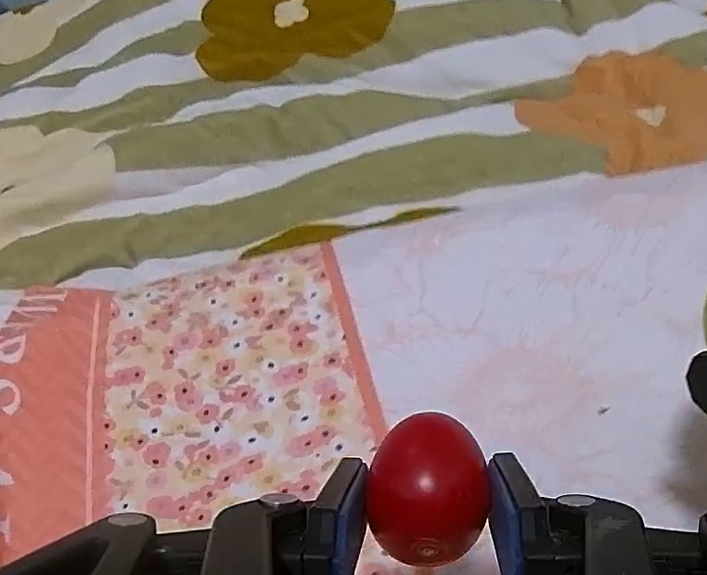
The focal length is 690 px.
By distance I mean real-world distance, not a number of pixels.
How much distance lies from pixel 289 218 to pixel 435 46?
0.296 metres

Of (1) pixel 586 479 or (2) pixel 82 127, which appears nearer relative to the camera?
(1) pixel 586 479

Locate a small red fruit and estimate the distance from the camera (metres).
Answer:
[430,490], 0.134 metres

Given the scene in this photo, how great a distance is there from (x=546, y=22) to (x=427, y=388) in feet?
2.211

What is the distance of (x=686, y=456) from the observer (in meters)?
0.218

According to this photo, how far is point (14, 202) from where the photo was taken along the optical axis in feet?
2.315

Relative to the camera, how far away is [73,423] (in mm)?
265

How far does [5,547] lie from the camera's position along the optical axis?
22.2cm

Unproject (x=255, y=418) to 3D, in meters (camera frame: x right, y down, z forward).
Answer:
(-0.037, 0.049, 0.257)

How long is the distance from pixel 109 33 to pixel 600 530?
3.339 ft

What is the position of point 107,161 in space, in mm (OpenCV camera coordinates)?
(-267, -136, 707)

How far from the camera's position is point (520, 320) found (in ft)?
0.901

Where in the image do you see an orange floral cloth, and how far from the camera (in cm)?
(219, 360), 28.0 cm

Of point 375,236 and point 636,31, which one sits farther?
point 636,31

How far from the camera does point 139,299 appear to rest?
0.314 m

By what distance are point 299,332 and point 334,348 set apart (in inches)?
0.74

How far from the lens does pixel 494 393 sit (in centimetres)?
25.1

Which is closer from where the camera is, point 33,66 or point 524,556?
point 524,556

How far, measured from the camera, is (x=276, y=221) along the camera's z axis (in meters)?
0.646
